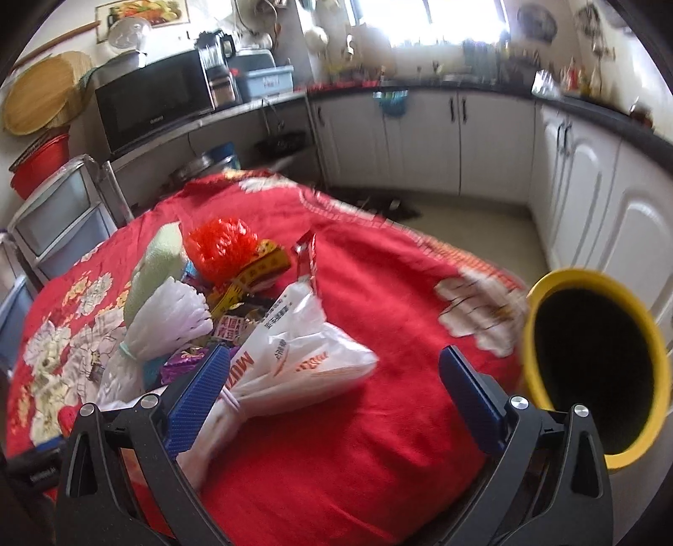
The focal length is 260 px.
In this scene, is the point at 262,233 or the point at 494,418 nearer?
the point at 494,418

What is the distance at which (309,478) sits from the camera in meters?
0.109

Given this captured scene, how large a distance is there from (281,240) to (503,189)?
4.478 ft

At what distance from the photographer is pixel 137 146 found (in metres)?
0.580

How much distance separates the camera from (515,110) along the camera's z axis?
81.8cm

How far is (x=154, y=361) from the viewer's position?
0.453ft

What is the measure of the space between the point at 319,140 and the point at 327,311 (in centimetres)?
151.8

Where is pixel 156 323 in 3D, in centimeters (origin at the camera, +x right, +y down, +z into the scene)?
(-11.6, 3.1, 13.7)

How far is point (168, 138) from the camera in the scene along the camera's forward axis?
0.662 metres

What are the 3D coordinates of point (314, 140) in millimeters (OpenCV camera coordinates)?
(-123, -832, 1431)

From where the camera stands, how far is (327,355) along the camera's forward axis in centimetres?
13.5

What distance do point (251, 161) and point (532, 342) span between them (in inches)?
62.28

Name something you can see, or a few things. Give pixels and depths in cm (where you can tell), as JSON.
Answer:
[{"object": "yellow bin", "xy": [597, 378]}, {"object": "white plastic bag", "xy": [295, 361], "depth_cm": 13.4}]

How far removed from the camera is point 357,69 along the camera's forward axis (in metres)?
1.342

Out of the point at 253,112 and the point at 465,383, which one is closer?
the point at 465,383

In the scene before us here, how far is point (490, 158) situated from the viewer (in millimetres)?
1065

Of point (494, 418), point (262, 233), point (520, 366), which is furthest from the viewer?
point (262, 233)

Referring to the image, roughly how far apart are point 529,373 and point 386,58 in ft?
6.423
